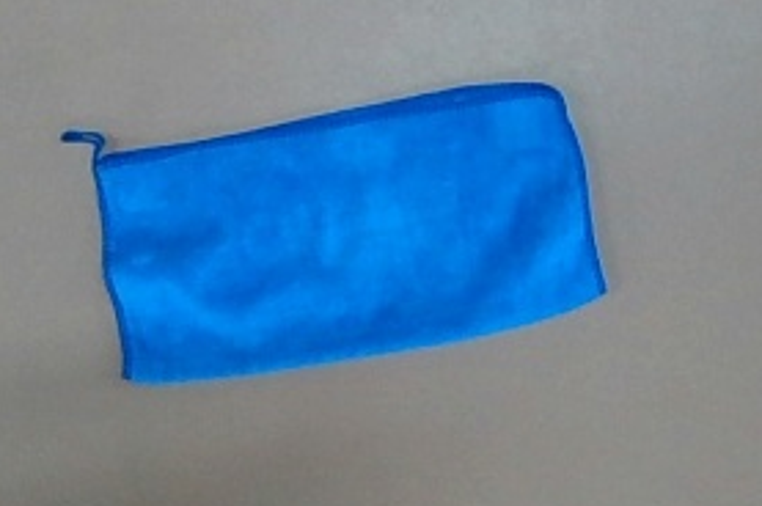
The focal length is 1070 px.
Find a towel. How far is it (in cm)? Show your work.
Location: (347, 268)
Edge pixels: (104, 261), (593, 203)
Span in pixels = sqrt((593 - 104)**2 + (261 - 203)**2) = 492 px
Actual span ~ 29.7 cm
Depth = focal length * actual span / span in pixels = 1070 * 29.7 / 492 = 64.6 cm
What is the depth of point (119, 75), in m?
0.64
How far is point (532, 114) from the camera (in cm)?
64.1
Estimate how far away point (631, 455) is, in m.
0.65
